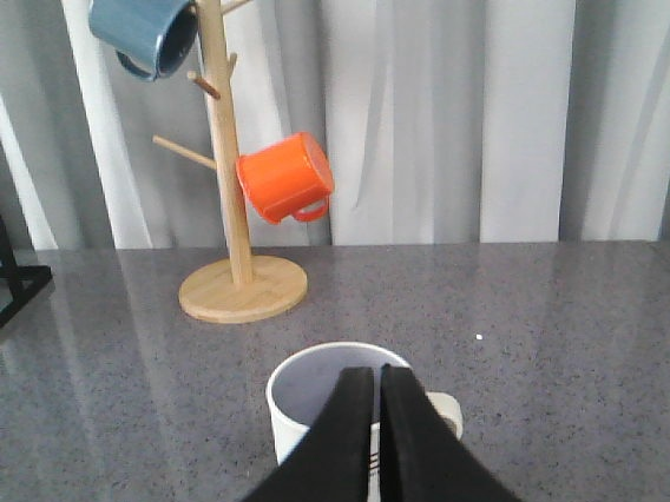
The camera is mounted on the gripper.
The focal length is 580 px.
### With an aperture of 4 cm, is the gripper wide enough for the cup?
no

### If the robot picked up the blue mug, would it need to carry it left or right to reach the cup?
right

### In the displayed image, does the blue mug lie down or up relative to the wooden mug tree?
up

### On screen, must the wooden mug tree move down or up to reach the cup?
up

